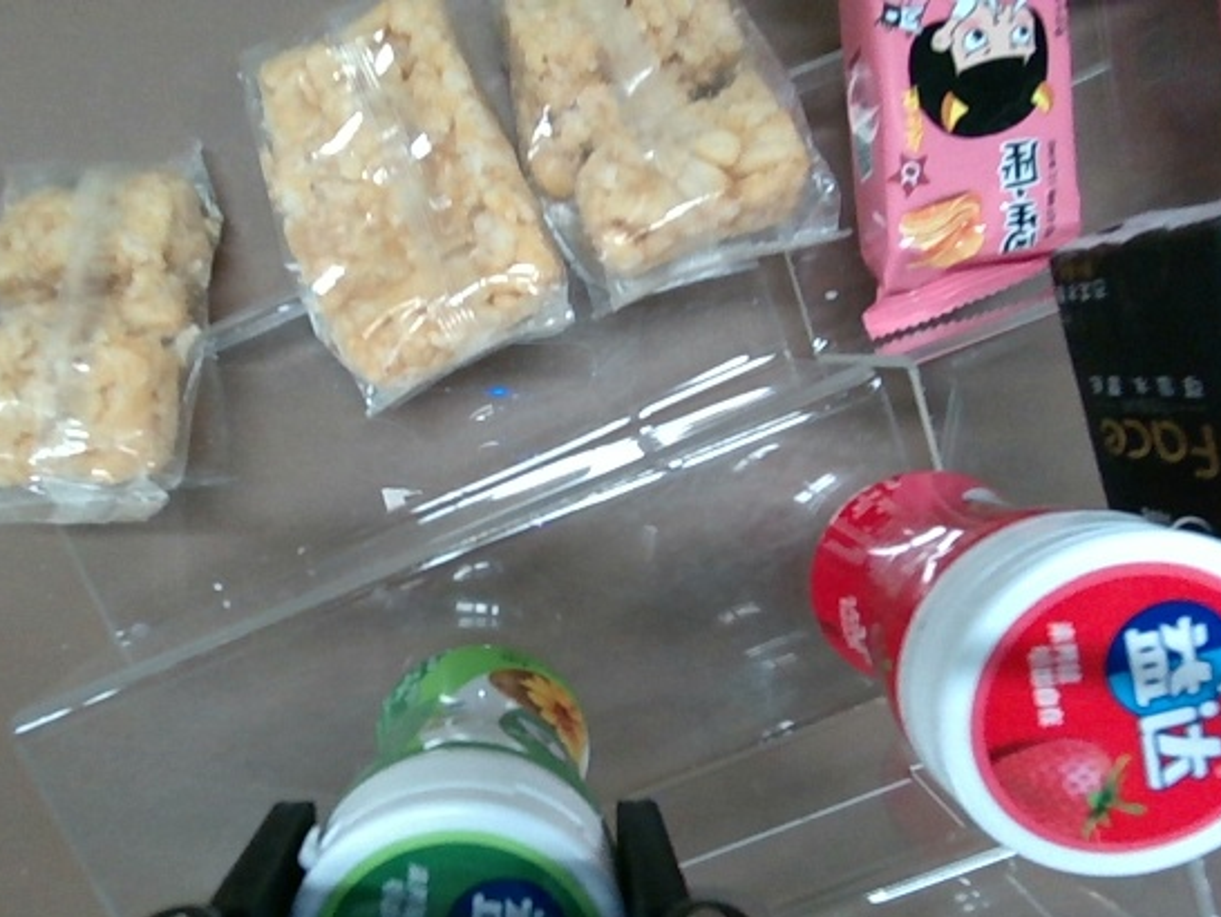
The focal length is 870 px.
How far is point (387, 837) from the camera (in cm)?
12.9
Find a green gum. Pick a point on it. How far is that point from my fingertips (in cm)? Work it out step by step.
Where the fingertips would meet: at (472, 834), depth ≈ 15.5 cm
Green gum: at (455, 906), depth ≈ 12.9 cm
Forward = object depth - fingertip depth = 12.9 - 15.5 = -2.6 cm
Right of the fingertips ≈ -0.1 cm
Down from the fingertips ≈ 0.2 cm
Distance = √(forward² + right² + down²) = √((-2.6)² + (-0.1)² + 0.2²) = 2.6 cm
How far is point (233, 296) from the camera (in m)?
0.282
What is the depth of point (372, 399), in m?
0.244
